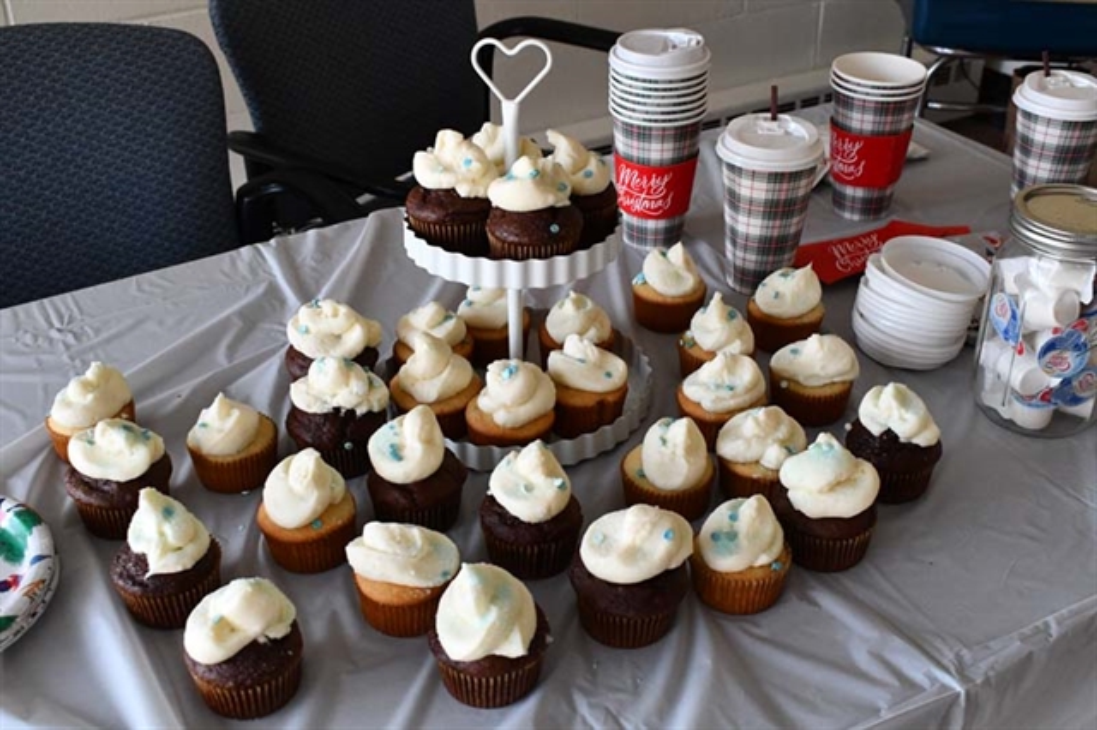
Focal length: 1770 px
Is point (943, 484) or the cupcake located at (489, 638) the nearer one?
the cupcake located at (489, 638)
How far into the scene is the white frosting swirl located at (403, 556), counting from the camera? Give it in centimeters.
106cm
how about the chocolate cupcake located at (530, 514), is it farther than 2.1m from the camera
no
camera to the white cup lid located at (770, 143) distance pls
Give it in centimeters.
141cm
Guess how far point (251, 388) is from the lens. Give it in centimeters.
132cm
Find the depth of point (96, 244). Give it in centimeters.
165cm
